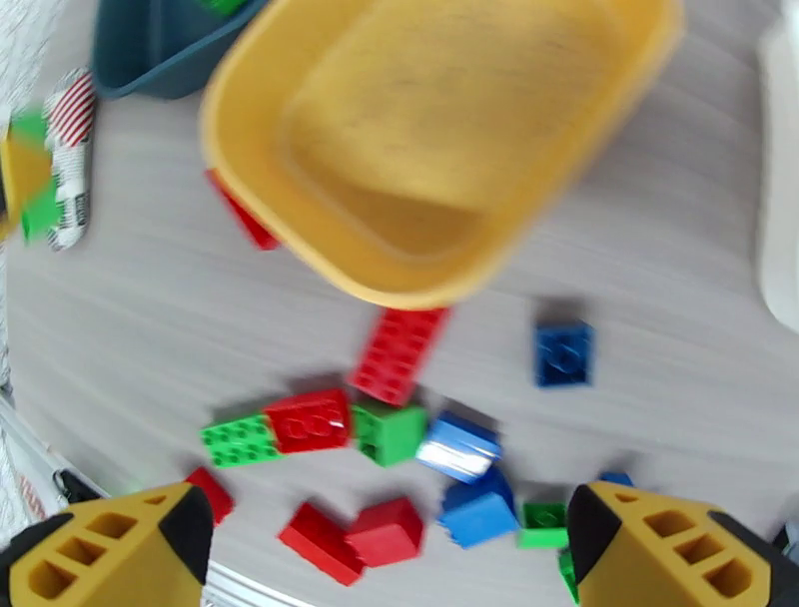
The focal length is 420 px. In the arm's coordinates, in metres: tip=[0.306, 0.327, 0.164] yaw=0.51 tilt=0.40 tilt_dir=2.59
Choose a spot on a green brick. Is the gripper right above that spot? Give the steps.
Green brick: pixel (243, 441)
Going straight down, the gripper lands at: (455, 361)
Error right in the picture: about -0.133 m
Error up in the picture: about -0.057 m
Picture right, in the arm's axes = (cos(yaw), sin(yaw)) = (cos(0.51), sin(0.51)) = (0.873, 0.488)
Picture up, in the arm's axes = (-sin(yaw), cos(yaw)) = (-0.488, 0.873)
Move = error right * picture right + error up * picture up = -0.133 * (0.873, 0.488) + (-0.057) * (-0.488, 0.873) = (-0.088, -0.115) m
New position = tip + move = (0.306, 0.327) + (-0.088, -0.115) = (0.218, 0.212) m
Length of the move = sqrt((-0.088)^2 + (-0.115)^2) = 0.145 m
Lined up (within 0.02 m)? 0.145 >= 0.02, so no
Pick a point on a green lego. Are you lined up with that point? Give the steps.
Green lego: pixel (390, 432)
Going straight down, the gripper lands at: (455, 361)
Error right in the picture: about -0.032 m
Error up in the picture: about -0.035 m
Picture right, in the arm's axes = (cos(yaw), sin(yaw)) = (cos(0.51), sin(0.51)) = (0.873, 0.488)
Picture up, in the arm's axes = (-sin(yaw), cos(yaw)) = (-0.488, 0.873)
Move = error right * picture right + error up * picture up = -0.032 * (0.873, 0.488) + (-0.035) * (-0.488, 0.873) = (-0.011, -0.046) m
New position = tip + move = (0.306, 0.327) + (-0.011, -0.046) = (0.295, 0.281) m
Length of the move = sqrt((-0.011)^2 + (-0.046)^2) = 0.047 m
Lined up (within 0.02 m)? 0.047 >= 0.02, so no
